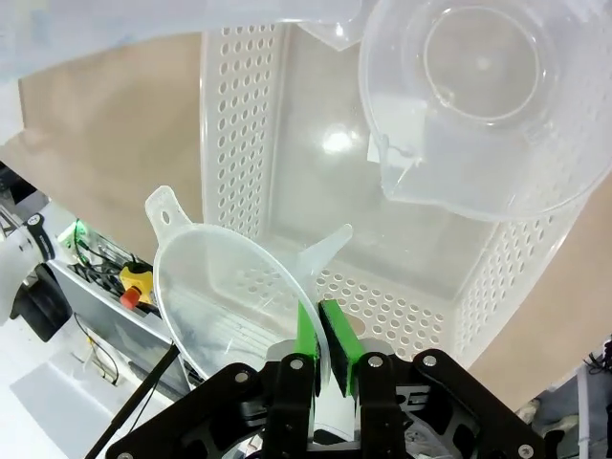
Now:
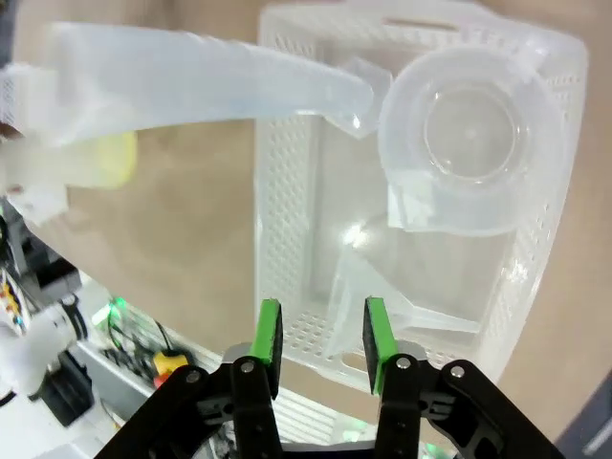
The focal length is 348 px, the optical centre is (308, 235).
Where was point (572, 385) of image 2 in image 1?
[550, 359]
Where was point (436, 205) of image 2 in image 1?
[429, 142]
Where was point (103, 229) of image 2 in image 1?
[58, 147]
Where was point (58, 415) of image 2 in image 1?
[38, 330]
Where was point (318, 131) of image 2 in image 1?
[289, 39]
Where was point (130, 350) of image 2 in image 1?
[97, 265]
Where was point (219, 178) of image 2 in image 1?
[172, 91]
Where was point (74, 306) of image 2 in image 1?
[38, 226]
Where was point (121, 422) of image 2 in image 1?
[95, 336]
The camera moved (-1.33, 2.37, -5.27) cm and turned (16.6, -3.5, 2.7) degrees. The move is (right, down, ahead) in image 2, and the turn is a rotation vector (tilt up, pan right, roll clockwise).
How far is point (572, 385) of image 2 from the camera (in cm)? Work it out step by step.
Match in image 1: (550, 359)
Lens distortion: too large to triangulate
Depth by eye ≈ 26.3 cm
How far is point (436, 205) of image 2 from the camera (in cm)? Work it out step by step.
Match in image 1: (429, 142)
Lens distortion: too large to triangulate
Depth by eye ≈ 28.0 cm
